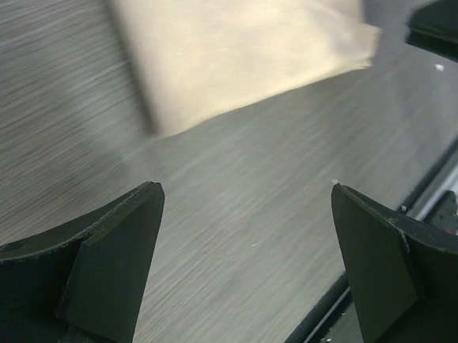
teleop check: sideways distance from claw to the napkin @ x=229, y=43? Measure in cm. For the napkin @ x=229, y=43: 1.3 centimeters left.
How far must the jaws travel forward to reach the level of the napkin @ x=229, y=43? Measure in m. Roughly 0.129 meters.
